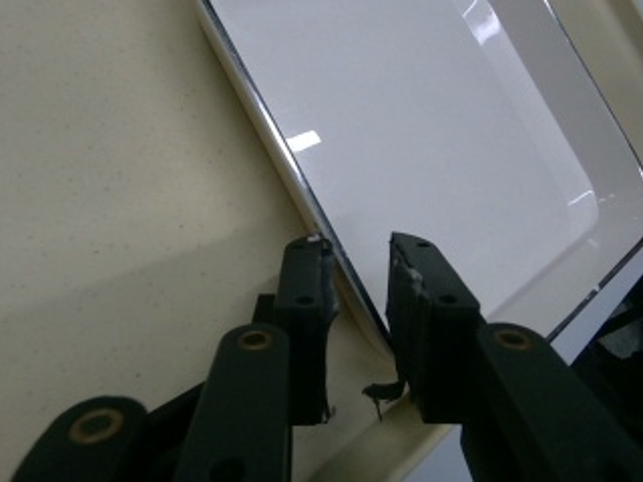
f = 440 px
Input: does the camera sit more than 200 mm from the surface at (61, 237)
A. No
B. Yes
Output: A
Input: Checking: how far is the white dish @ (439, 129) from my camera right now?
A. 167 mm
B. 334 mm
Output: A
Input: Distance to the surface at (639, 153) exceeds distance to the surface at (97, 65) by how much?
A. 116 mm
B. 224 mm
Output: A
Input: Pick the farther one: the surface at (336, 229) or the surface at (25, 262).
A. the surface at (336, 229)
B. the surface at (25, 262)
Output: A
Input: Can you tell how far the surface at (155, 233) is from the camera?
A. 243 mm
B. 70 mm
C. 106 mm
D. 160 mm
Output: C
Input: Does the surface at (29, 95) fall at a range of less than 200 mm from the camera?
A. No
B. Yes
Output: B
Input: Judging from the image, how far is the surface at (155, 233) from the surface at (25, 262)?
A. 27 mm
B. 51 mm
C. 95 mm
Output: A
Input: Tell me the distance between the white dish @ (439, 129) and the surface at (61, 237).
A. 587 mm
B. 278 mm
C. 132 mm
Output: C
